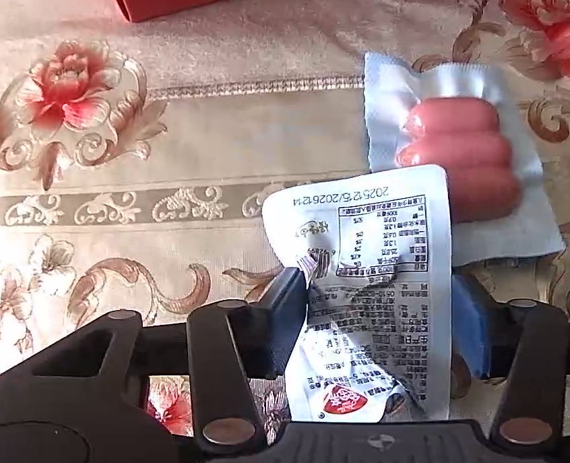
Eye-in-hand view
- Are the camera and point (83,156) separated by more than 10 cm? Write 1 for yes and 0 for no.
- 1
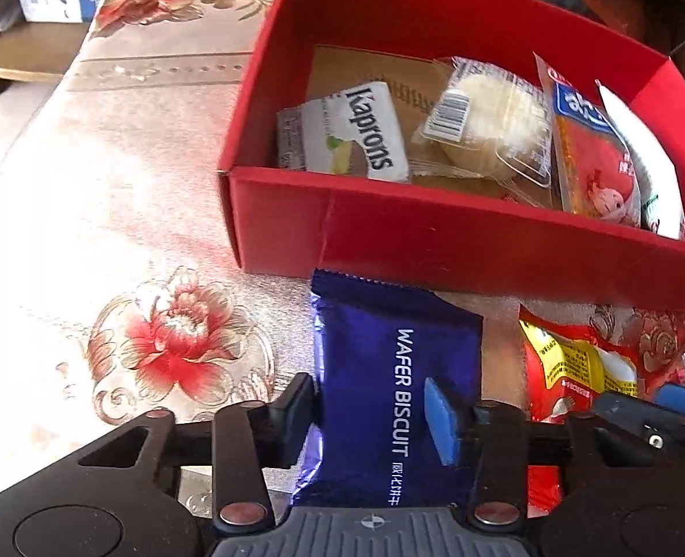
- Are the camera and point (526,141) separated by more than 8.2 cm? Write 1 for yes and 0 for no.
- 1
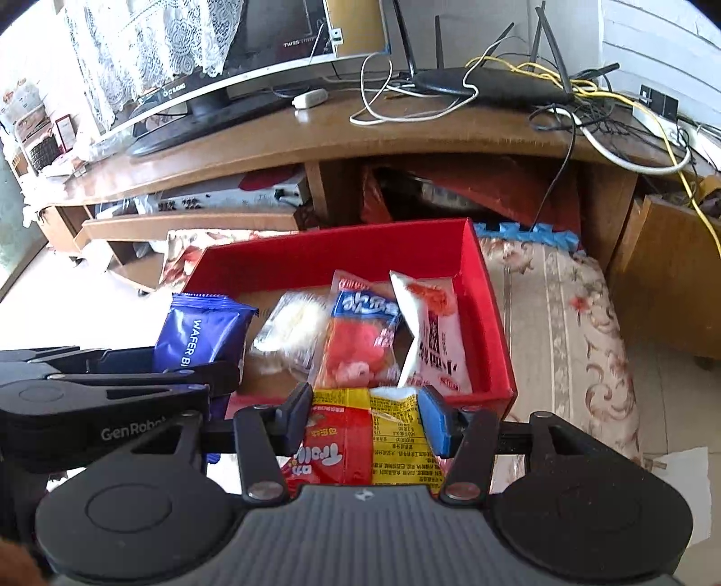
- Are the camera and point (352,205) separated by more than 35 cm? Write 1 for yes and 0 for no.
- 1
